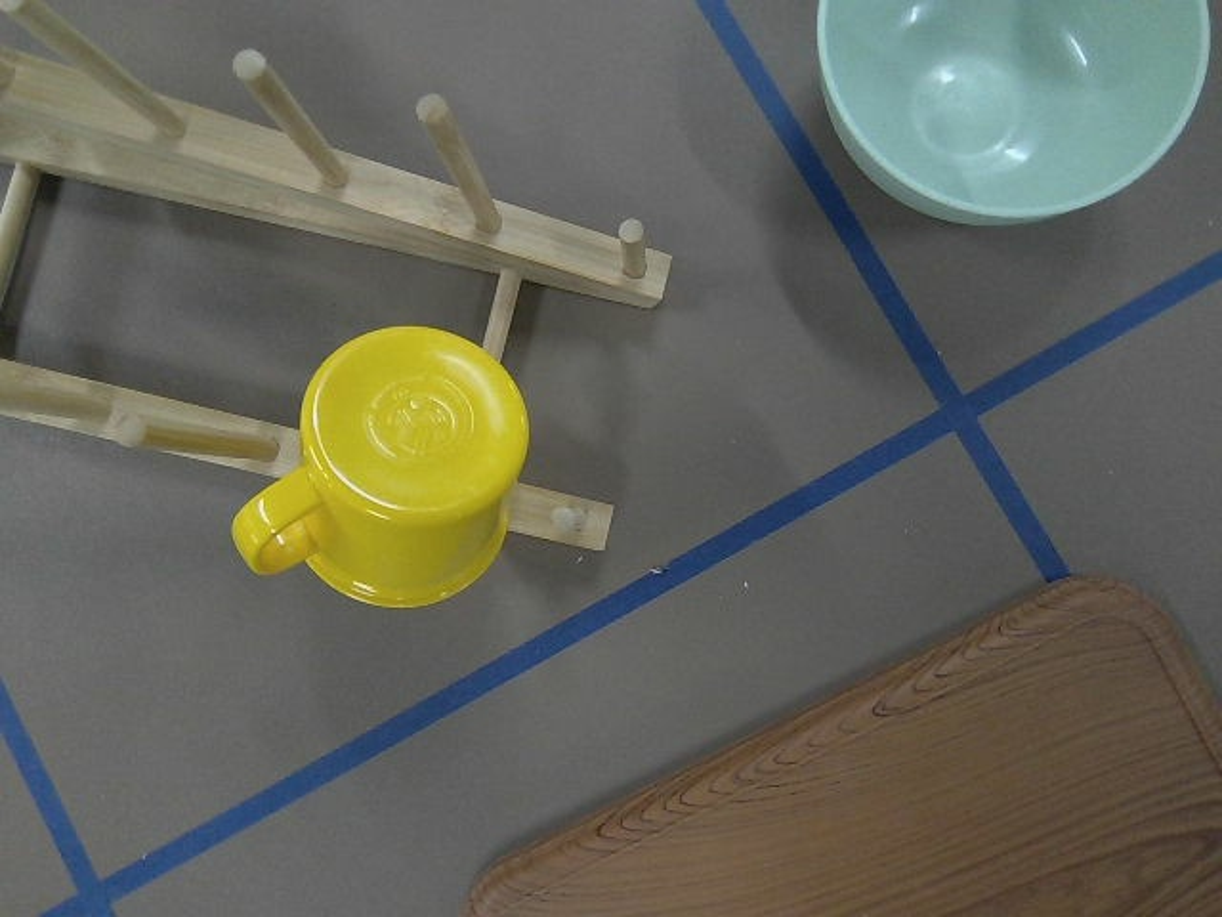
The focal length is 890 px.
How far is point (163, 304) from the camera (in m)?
0.373
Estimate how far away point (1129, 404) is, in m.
0.351
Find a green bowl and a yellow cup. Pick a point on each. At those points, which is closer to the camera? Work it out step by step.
Green bowl: pixel (982, 109), depth ≈ 35.5 cm
Yellow cup: pixel (392, 511), depth ≈ 24.6 cm
Depths: 24.6 < 35.5
Closer: yellow cup
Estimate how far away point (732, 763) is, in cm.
33.7
